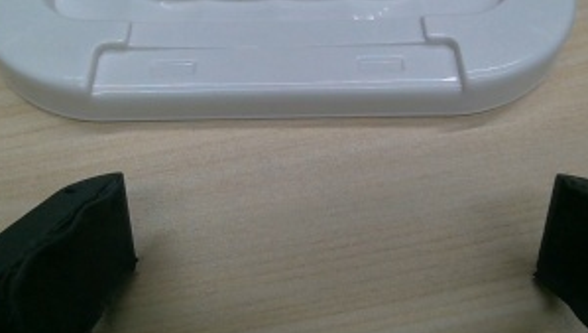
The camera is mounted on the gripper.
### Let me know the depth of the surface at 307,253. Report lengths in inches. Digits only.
4

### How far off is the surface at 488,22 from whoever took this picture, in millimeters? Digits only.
115

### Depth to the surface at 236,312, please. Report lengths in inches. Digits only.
4

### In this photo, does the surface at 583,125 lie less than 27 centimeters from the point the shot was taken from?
Yes

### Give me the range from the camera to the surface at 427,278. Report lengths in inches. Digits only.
4

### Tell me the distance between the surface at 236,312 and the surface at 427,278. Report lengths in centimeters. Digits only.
4

